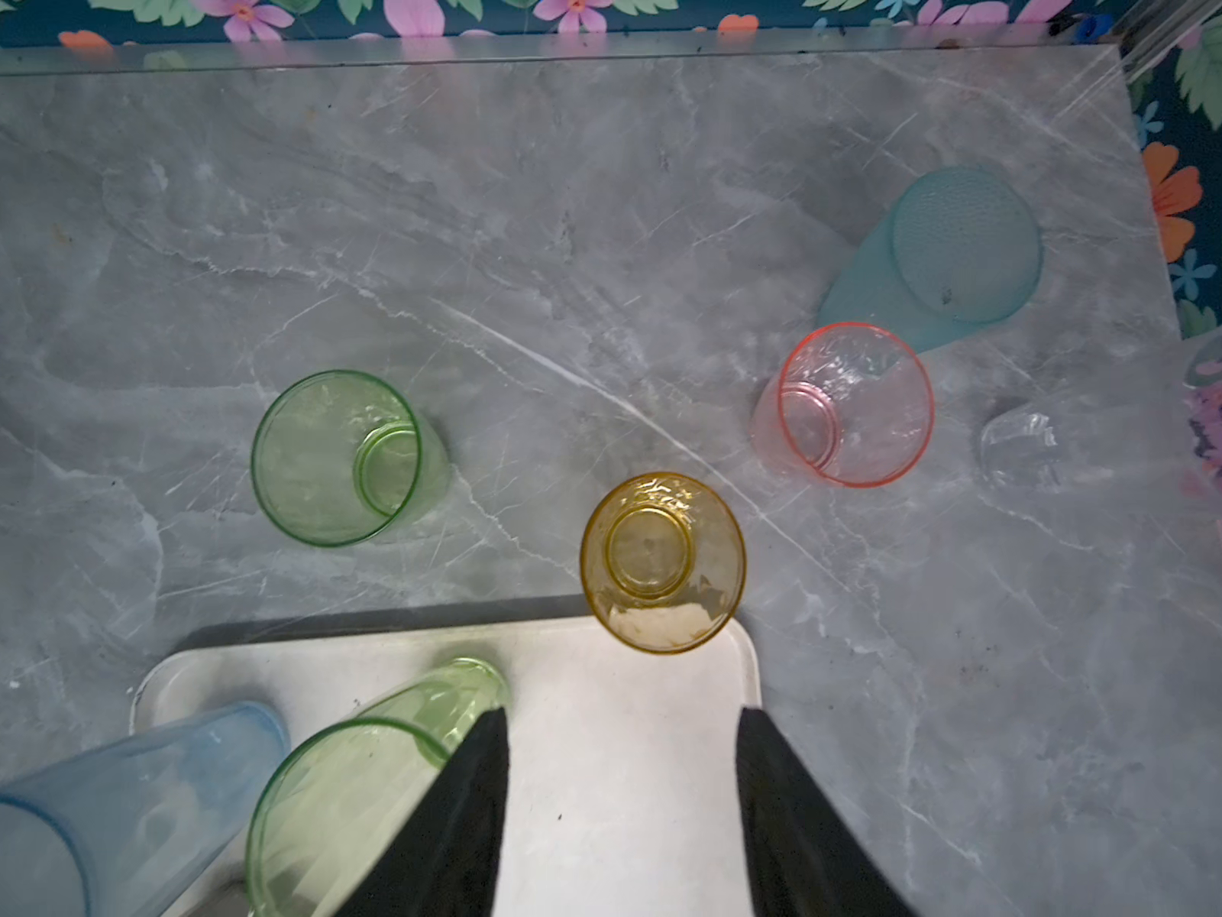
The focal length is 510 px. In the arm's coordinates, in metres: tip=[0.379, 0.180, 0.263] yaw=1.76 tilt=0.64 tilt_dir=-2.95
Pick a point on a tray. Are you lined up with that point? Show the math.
Tray: at (622, 832)
Where the gripper would land if it went straight down: (611, 604)
Gap right in the picture ≈ 0.007 m
Gap up in the picture ≈ -0.136 m
Picture right, in the arm's axes = (cos(yaw), sin(yaw)) = (cos(1.76), sin(1.76)) = (-0.188, 0.982)
Picture up, in the arm's axes = (-sin(yaw), cos(yaw)) = (-0.982, -0.188)
Move = gap right · picture right + gap up · picture up = 0.007 · (-0.188, 0.982) + (-0.136) · (-0.982, -0.188) = (0.132, 0.032) m
New position = tip + move = (0.379, 0.180) + (0.132, 0.032) = (0.511, 0.212) m
Distance to move = √(0.132² + 0.032²) = 0.136 m
Lined up (within 0.02 m)? 0.136 ≥ 0.02, so no
